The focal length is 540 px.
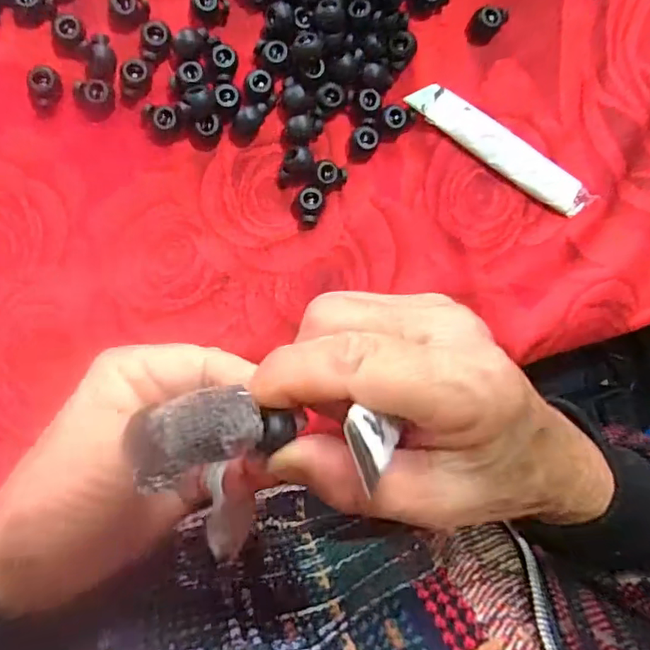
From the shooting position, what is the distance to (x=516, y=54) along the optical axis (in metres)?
0.293

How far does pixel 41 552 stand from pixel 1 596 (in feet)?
0.074

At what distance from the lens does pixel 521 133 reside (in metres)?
0.297

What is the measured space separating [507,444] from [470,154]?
0.175 m

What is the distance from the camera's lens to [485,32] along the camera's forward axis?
285 millimetres

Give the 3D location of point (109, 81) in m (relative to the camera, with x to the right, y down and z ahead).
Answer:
(-0.106, -0.120, 0.249)

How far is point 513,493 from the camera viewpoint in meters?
0.182

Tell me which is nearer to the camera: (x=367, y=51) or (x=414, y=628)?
(x=414, y=628)

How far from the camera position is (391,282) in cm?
29.0

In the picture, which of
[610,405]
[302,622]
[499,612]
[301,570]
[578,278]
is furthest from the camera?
[610,405]

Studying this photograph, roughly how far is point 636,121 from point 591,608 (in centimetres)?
24.4

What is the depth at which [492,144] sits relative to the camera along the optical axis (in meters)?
0.284

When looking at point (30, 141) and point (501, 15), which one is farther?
point (501, 15)

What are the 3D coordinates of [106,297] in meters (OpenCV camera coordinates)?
(-0.110, -0.014, 0.264)

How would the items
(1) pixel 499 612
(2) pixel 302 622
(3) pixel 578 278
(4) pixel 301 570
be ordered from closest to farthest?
(1) pixel 499 612 < (2) pixel 302 622 < (4) pixel 301 570 < (3) pixel 578 278

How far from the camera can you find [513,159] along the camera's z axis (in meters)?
0.288

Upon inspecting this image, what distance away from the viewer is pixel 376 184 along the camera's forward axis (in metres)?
0.287

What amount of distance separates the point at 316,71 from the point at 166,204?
10.4 cm

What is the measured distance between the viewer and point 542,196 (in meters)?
0.295

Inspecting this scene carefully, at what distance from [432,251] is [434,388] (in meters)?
0.148

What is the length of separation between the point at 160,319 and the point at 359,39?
0.579 feet

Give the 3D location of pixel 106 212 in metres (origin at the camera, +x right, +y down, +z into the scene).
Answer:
(-0.111, -0.058, 0.263)
